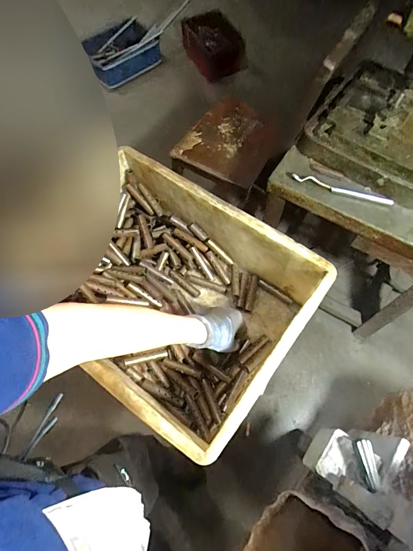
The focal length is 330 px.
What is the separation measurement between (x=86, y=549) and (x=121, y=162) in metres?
0.598

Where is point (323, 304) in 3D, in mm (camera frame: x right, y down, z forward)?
(456, 114, 1271)

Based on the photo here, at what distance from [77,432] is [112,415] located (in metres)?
0.137

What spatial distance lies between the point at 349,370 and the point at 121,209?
103.4 cm

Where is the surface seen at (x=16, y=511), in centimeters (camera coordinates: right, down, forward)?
(-17.7, 22.0, 30.4)

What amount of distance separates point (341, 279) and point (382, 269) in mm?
163

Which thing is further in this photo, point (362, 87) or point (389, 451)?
point (362, 87)

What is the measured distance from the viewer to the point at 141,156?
61.6cm

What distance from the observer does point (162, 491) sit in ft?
3.548

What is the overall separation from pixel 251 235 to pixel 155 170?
22.0 centimetres

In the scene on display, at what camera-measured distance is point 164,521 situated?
1.039 metres

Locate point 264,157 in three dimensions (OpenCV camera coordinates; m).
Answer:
(0.210, -0.426, 1.182)

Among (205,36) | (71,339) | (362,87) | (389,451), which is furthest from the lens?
(205,36)

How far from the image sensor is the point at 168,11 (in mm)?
2182

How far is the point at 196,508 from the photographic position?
1.050m

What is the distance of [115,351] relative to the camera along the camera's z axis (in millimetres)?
399

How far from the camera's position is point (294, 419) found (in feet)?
3.829

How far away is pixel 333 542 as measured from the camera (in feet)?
1.912

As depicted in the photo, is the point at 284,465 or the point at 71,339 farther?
the point at 284,465

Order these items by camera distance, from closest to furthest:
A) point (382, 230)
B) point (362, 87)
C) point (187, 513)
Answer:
point (382, 230) → point (362, 87) → point (187, 513)

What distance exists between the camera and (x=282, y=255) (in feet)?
1.800

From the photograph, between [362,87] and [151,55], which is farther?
[151,55]

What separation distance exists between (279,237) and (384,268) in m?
1.009
